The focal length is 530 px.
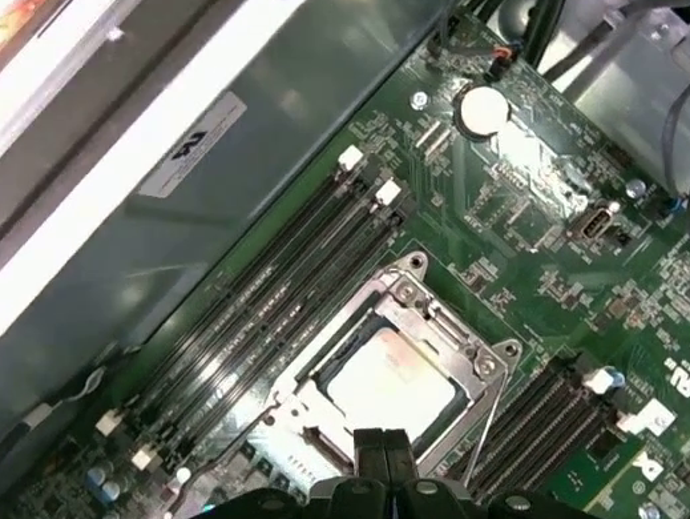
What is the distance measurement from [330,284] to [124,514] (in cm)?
13.8

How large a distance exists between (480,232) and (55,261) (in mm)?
179

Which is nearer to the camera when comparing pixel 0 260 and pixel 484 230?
pixel 0 260

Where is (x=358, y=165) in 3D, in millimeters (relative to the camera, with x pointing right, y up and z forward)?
(6, 40, 223)

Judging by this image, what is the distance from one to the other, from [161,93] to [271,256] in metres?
0.150

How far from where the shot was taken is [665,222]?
225 millimetres

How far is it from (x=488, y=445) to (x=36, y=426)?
0.178m

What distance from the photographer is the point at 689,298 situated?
0.740 feet

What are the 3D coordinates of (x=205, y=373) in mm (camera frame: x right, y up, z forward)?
(-61, -49, 231)

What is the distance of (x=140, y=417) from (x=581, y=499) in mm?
181

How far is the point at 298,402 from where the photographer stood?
22.7 cm

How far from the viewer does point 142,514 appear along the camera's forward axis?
236 mm

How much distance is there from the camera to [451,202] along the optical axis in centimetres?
22.7

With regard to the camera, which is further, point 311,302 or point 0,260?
point 311,302

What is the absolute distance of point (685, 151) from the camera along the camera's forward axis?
237 millimetres

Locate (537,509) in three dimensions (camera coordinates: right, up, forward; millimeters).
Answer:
(39, -51, 107)

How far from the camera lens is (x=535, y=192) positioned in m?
0.226

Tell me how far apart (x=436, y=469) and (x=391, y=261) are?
0.092 metres

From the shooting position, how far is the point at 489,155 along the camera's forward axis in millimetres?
226

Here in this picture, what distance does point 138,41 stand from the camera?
0.255 feet

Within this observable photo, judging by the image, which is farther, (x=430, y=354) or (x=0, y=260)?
(x=430, y=354)
